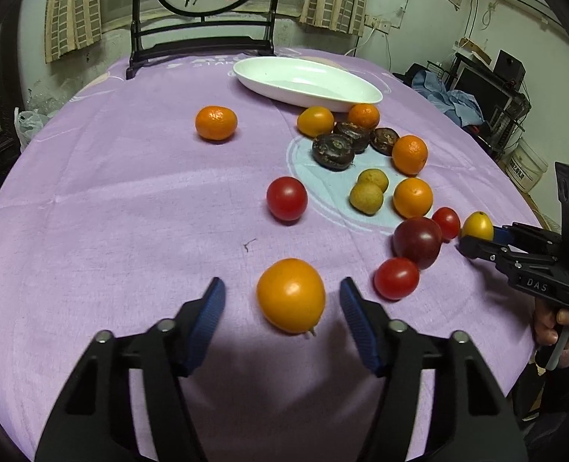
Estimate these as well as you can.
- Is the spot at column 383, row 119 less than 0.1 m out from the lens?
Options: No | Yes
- No
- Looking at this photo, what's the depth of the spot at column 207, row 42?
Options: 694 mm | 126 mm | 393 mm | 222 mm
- 393 mm
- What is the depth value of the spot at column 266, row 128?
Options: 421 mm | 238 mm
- 238 mm
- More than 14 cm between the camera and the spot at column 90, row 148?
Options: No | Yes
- Yes
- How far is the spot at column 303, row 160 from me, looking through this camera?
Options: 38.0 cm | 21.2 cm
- 21.2 cm
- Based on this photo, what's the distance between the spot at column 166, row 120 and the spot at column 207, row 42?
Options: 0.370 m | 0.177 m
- 0.370 m
